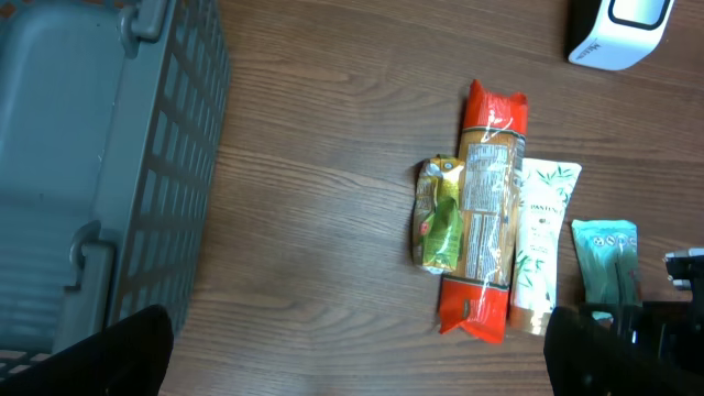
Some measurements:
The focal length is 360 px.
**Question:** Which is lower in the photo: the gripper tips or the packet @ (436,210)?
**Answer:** The gripper tips are lower in the photo.

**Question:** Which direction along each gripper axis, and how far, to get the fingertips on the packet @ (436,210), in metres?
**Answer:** It's 0.091 m to the right, 0.114 m down and 0.280 m forward in the gripper's frame.

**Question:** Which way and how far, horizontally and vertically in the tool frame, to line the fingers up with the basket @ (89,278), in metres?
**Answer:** In the tool frame, pointing the fingers straight at the basket @ (89,278) calls for a shift of 0.107 m to the left and 0.021 m down.

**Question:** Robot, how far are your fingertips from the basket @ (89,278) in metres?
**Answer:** Looks like 0.118 m.

